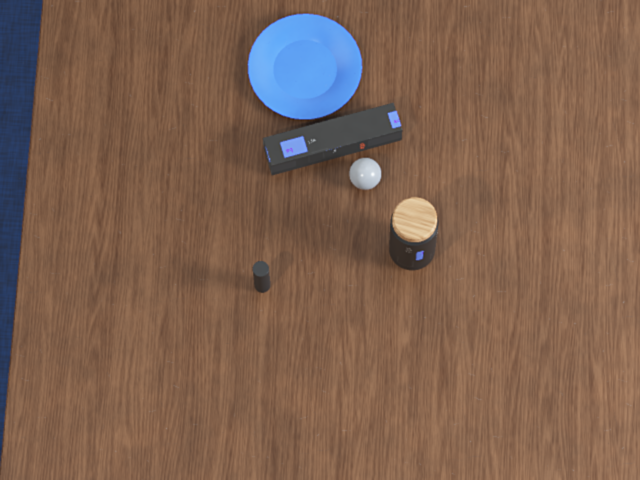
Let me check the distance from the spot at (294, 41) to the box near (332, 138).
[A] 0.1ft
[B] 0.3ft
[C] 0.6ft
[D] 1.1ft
C
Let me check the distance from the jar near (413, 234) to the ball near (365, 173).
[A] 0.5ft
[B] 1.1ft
A
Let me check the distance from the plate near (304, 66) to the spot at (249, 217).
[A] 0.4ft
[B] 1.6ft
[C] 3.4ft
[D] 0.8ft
D
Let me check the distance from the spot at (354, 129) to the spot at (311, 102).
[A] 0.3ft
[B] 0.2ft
A
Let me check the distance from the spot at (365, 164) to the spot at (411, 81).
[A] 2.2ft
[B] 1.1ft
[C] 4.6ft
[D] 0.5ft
D
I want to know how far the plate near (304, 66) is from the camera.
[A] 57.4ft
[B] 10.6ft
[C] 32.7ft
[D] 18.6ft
B
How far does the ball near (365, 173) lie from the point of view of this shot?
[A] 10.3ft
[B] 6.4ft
A
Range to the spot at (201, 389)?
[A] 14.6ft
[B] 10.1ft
B
